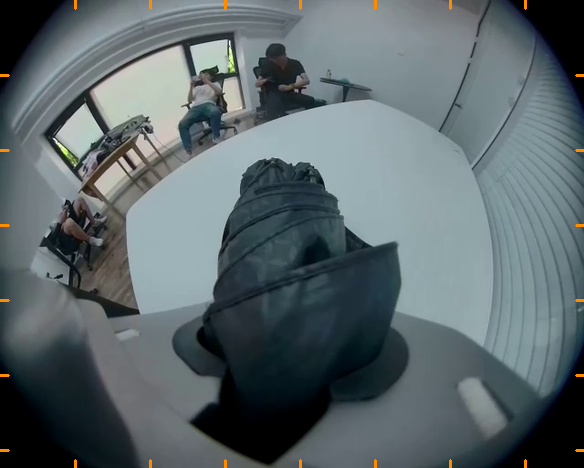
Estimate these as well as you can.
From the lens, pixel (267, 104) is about 1.43 meters away.
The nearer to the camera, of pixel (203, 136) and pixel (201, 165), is pixel (201, 165).
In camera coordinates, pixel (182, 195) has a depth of 0.21 meters.
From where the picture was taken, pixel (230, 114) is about 2.33 meters away.
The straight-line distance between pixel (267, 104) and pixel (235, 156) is 1.95 meters.
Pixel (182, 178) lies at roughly 0.22 meters from the camera.
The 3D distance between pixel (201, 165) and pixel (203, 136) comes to 2.41 meters.
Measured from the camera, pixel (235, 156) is 0.24 meters away.
